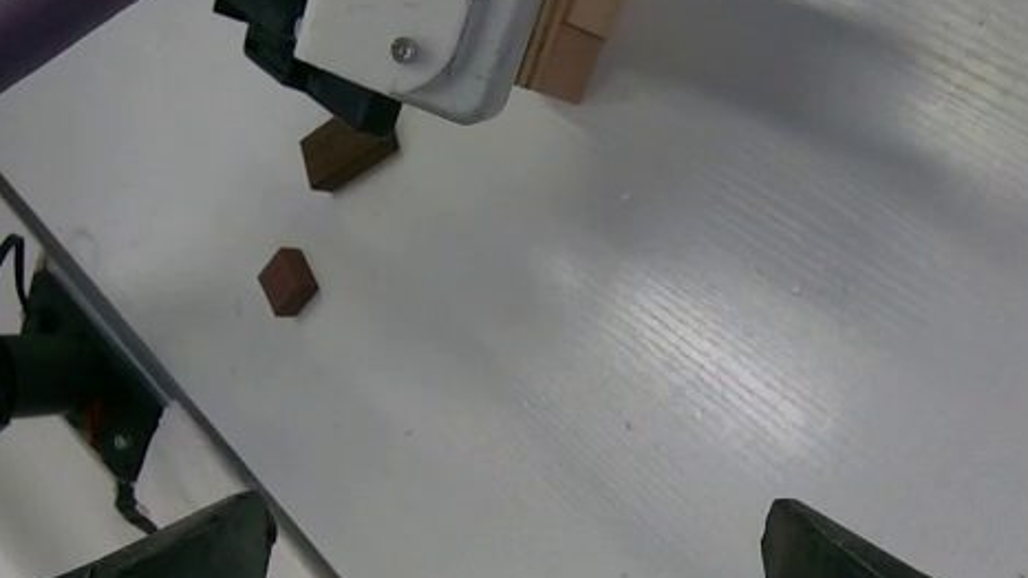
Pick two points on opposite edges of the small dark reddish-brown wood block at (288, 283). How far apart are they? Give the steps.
Actual size ≈ 3.5 cm
Edges: (275, 254), (301, 310)
Size in the image = √((301 - 275)² + (310 - 254)²) = 62 px
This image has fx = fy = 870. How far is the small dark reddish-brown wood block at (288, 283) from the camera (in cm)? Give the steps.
Depth = focal length × actual size / size in the image = 870 × 3.5 / 62 = 49.1 cm
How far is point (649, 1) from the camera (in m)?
0.362
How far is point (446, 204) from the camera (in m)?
0.438
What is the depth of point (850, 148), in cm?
31.8
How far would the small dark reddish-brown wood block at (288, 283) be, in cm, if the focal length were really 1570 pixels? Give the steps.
Depth = focal length × actual size / size in the image = 1570 × 3.5 / 62 = 88.6 cm
